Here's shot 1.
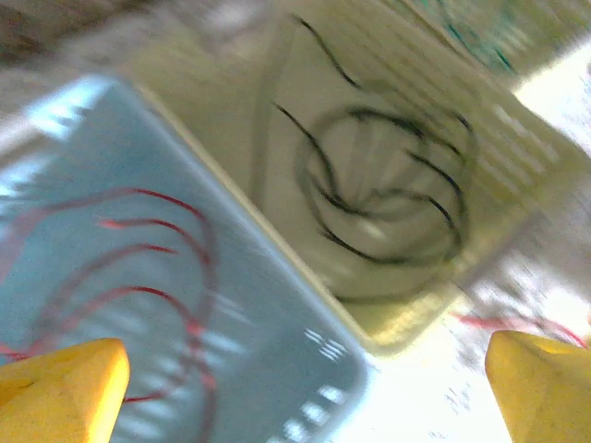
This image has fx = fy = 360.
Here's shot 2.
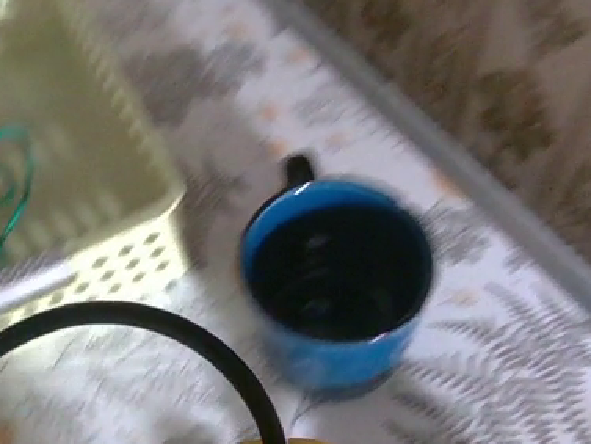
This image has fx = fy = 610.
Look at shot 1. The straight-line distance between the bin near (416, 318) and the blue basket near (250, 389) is 0.128m.
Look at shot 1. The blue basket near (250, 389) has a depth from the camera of 0.254m.
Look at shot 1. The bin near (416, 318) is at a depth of 0.207m.
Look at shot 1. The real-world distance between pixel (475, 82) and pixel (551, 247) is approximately 0.155m.
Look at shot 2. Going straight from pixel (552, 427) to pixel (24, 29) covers 0.464m.
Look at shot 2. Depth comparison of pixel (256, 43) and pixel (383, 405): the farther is pixel (256, 43).
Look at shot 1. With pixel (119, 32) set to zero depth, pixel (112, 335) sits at -0.142m.
